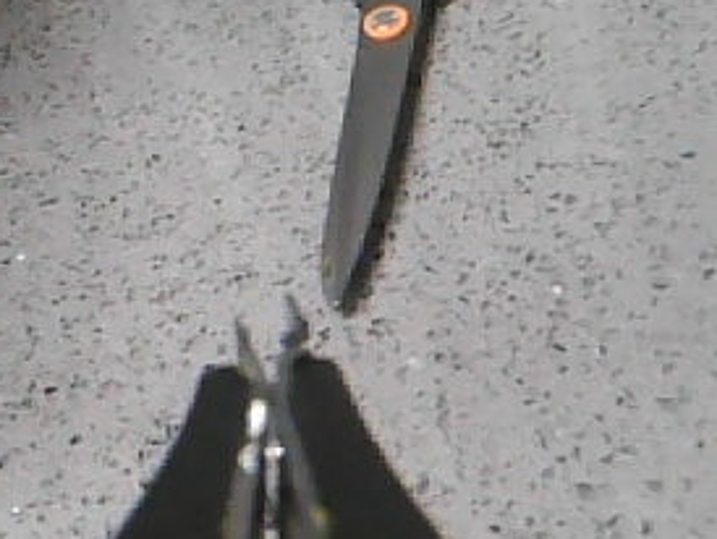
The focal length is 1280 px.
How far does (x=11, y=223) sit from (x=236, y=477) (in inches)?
8.19

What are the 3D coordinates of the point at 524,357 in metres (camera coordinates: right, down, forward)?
(0.029, 0.015, 0.236)

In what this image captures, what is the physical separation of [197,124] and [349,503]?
0.712 feet

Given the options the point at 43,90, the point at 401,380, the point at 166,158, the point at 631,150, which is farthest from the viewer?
the point at 43,90

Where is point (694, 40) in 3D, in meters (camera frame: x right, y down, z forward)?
(0.073, -0.050, 0.282)

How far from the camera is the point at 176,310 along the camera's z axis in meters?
0.260

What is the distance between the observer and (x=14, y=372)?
258 millimetres

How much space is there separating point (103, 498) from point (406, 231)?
7.9 centimetres

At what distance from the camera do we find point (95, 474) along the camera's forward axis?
0.237 meters

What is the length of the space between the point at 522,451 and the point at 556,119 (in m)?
0.082

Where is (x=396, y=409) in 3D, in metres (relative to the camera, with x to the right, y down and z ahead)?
(0.007, 0.024, 0.234)

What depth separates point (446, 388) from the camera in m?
0.234

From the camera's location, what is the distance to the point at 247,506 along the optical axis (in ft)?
0.295

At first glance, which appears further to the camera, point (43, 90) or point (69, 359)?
point (43, 90)

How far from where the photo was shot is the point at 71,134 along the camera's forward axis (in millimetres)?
305

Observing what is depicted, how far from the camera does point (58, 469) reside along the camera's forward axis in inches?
9.44

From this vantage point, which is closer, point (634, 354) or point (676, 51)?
point (634, 354)

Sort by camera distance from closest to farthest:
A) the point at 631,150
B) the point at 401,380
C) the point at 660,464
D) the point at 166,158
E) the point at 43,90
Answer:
the point at 660,464
the point at 401,380
the point at 631,150
the point at 166,158
the point at 43,90

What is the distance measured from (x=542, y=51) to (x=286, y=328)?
0.301 feet

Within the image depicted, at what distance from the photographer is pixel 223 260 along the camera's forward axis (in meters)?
0.267

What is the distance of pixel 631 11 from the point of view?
0.963ft

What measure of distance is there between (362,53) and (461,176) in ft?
0.140
